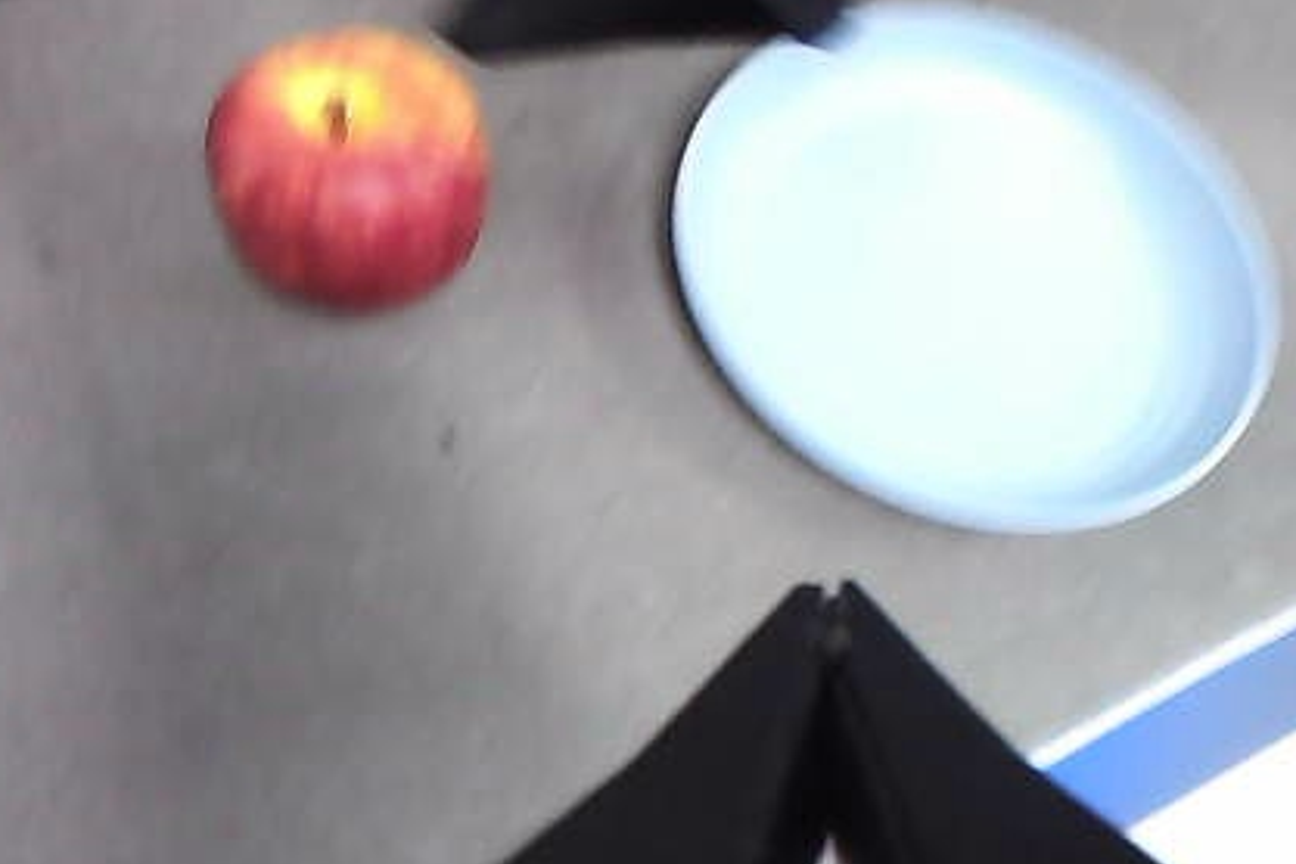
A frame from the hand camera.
Query: Suppose a drawer is sized exactly for the apple. Could the blue plate near column 977, row 271 go in it?
Result: no
Query: If you stood in front of the camera looking at it, would the apple be on your left?
Result: no
Query: Sweeping your eyes across from the left edge, would the apple be seen after or before the midpoint?
Result: before
Query: Is it false that the blue plate near column 977, row 271 is smaller than the apple in real life?
Result: yes
